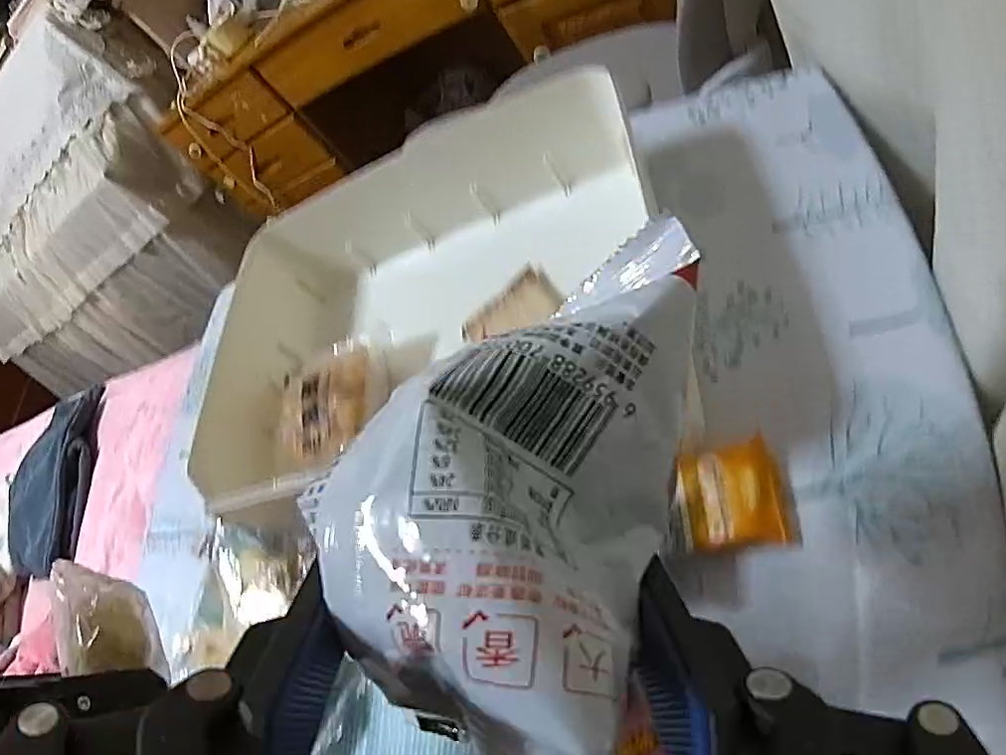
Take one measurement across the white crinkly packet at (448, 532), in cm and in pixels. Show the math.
Physical size ≈ 6.0 cm
Edges: (312, 508), (645, 568)
Size in pixels = √((645 - 312)² + (568 - 508)²) = 338 px
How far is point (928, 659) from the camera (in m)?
0.19
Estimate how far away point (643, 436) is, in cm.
10.5
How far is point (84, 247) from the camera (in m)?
1.43
